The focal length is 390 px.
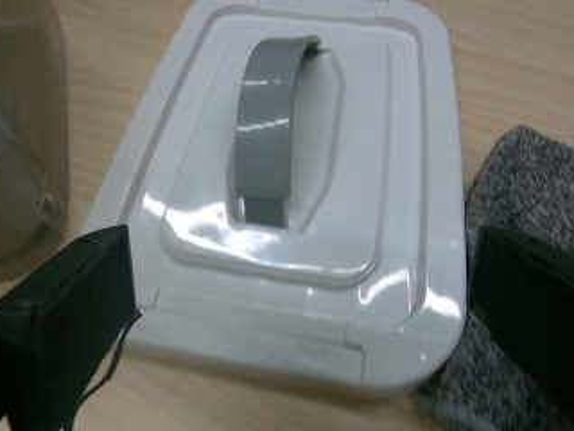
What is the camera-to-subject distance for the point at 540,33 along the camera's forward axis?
0.864 ft

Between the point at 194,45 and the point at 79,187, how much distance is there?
11.2 cm

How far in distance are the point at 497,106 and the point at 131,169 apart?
206mm

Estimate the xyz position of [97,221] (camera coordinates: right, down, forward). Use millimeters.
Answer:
(-88, 3, 177)

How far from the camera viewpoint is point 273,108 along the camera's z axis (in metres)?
0.164

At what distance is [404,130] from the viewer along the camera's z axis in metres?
0.207

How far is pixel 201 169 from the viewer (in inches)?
7.53

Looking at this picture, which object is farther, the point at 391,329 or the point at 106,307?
the point at 391,329

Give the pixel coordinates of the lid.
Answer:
(291, 180)

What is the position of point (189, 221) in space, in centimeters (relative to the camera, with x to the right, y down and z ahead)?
(-4.5, 0.3, 17.7)

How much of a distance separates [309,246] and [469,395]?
0.079 metres

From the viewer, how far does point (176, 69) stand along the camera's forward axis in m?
0.228

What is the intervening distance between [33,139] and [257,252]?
0.492 ft

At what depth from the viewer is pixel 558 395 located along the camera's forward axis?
73 millimetres

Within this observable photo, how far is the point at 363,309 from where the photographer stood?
0.524ft

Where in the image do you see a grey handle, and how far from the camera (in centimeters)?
[271,126], 16.2 centimeters

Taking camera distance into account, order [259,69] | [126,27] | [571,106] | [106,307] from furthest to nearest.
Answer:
[126,27], [571,106], [259,69], [106,307]

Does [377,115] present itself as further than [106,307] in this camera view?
Yes

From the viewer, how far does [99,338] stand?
7.4 cm
